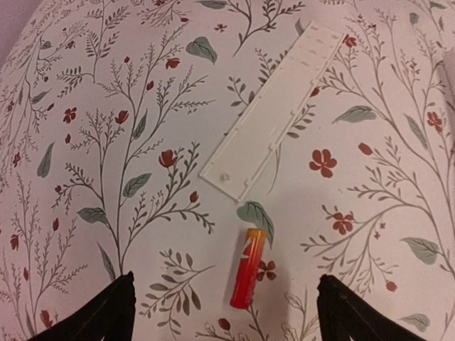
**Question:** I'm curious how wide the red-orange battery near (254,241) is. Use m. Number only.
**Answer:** 0.010

